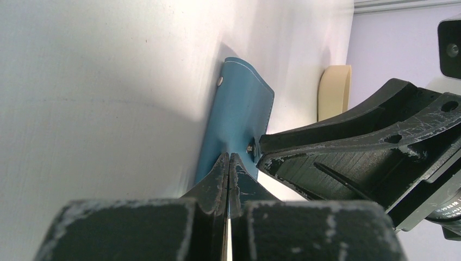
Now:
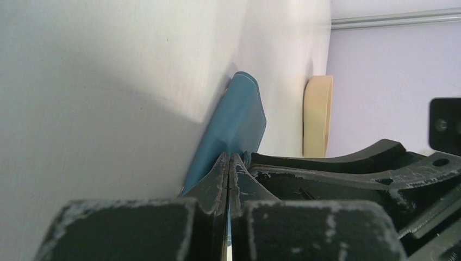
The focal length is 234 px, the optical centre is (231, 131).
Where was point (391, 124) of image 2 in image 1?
hidden
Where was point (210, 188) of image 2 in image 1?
on the gripper
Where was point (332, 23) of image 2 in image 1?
[356, 7]
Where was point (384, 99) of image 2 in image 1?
hidden
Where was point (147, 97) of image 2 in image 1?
[121, 101]
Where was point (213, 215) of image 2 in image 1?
on the gripper
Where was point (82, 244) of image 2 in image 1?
on the gripper
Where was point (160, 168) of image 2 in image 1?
[141, 174]
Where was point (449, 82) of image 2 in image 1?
out of view
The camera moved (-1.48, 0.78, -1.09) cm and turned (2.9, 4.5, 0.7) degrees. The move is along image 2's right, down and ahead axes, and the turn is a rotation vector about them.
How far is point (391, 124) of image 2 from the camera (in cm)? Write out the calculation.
Match in image 1: hidden, so can't triangulate
Estimated depth ≈ 73.0 cm
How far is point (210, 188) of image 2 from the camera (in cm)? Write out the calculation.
Match in image 1: it moves with the camera, so can't triangulate
Estimated depth ≈ 8.9 cm
